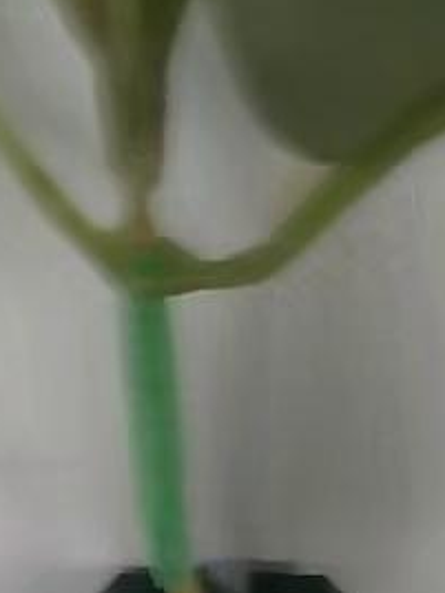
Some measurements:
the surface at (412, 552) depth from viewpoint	0.108 meters
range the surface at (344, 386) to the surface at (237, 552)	0.023 meters
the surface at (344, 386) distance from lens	0.096 meters
